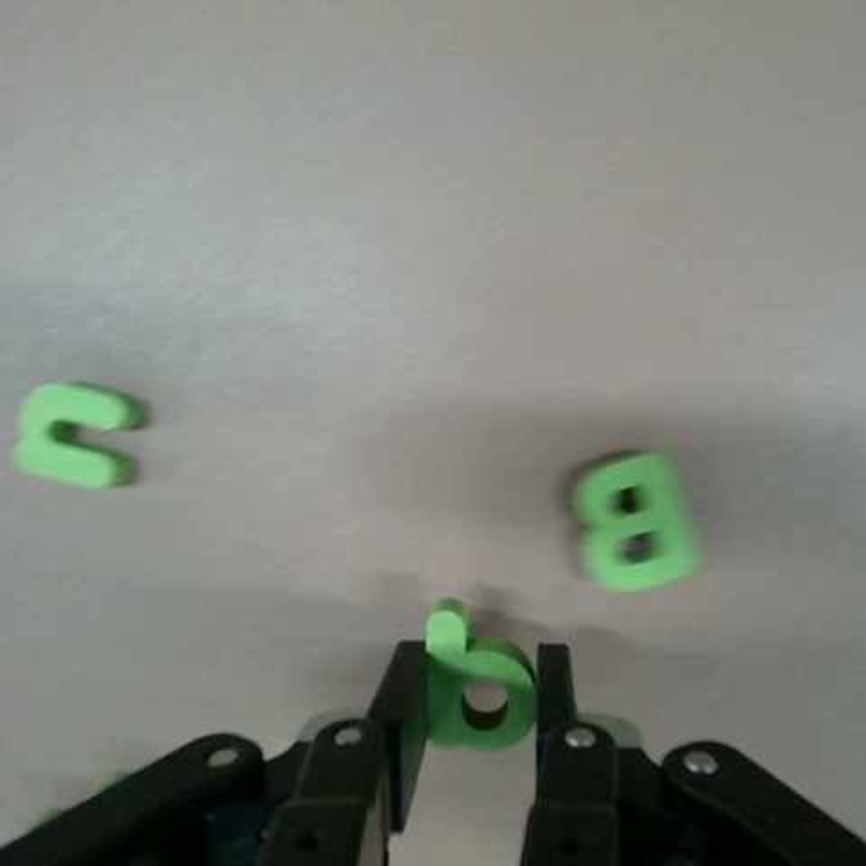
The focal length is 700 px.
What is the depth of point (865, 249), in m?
0.169
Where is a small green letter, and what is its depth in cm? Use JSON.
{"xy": [641, 545], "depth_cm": 17.3}
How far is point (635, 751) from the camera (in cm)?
12.6
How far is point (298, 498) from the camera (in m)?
0.175
